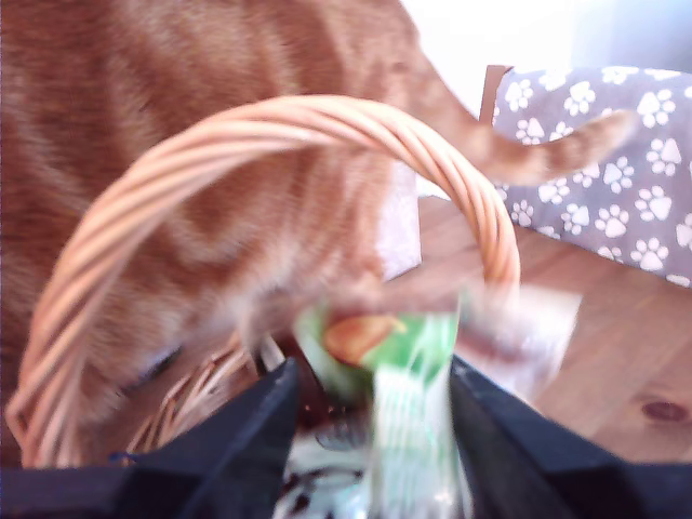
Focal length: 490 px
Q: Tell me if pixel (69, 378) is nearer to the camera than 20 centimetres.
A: yes
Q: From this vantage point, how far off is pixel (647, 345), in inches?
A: 16.0
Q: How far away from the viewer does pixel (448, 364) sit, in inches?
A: 5.0
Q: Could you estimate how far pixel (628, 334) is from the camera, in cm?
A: 42.1
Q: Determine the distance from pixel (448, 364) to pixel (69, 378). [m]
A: 0.101
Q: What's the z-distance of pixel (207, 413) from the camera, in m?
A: 0.261
